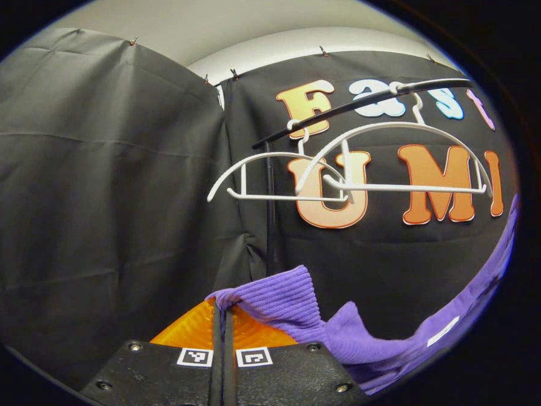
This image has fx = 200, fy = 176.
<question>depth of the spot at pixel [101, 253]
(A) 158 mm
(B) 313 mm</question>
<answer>(B) 313 mm</answer>
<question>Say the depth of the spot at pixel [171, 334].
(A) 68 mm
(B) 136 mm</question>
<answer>(A) 68 mm</answer>
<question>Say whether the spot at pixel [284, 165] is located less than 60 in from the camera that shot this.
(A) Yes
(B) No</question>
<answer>(A) Yes</answer>
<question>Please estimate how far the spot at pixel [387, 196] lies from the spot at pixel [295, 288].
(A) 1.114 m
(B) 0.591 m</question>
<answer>(B) 0.591 m</answer>
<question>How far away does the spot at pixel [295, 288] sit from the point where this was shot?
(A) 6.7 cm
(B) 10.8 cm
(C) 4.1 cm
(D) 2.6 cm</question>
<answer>(B) 10.8 cm</answer>
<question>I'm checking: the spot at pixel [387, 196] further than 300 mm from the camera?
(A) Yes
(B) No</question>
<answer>(A) Yes</answer>
